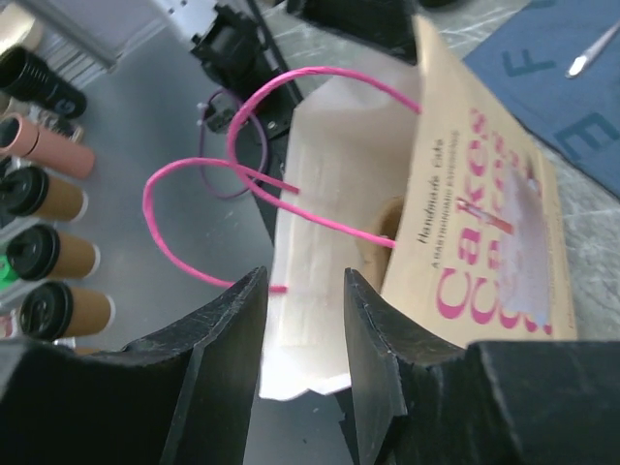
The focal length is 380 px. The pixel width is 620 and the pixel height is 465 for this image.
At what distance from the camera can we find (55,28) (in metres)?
0.673

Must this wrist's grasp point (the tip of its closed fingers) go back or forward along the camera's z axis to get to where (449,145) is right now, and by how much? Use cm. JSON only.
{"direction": "forward", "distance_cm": 6.9}

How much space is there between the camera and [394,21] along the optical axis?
21.9cm

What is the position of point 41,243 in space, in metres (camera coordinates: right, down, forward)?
(-0.413, 0.020, 0.563)

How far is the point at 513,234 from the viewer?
27.0cm

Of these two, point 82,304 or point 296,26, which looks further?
point 296,26

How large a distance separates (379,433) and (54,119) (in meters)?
0.869

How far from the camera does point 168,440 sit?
0.201 ft

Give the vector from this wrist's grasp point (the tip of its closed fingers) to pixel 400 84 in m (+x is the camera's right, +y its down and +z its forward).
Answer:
(0.060, -0.115, 0.101)

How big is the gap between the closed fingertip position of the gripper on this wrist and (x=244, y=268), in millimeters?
413

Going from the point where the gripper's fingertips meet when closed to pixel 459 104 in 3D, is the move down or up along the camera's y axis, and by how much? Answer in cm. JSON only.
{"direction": "up", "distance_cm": 9.5}

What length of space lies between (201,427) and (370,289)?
6.2 centimetres

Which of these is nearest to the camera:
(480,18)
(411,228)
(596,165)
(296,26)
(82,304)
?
(411,228)

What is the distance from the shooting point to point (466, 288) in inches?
8.56

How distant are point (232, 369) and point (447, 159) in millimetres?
172

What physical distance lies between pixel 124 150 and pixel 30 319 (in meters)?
0.316

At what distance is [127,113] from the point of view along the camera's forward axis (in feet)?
2.318

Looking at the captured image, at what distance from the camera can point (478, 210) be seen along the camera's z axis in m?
0.234

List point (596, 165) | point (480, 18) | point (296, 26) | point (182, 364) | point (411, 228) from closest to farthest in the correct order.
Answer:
1. point (182, 364)
2. point (411, 228)
3. point (596, 165)
4. point (480, 18)
5. point (296, 26)

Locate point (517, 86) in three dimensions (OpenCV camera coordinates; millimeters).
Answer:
(250, -180, 471)

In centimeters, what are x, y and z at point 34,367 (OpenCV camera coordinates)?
(-2.5, 1.2, 3.4)

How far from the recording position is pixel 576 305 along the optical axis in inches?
15.92

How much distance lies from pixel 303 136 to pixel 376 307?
0.207 m

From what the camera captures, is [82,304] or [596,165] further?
[82,304]

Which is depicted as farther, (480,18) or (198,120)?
(198,120)

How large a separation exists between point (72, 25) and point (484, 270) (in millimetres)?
813

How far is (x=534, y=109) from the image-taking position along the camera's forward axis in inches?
18.11
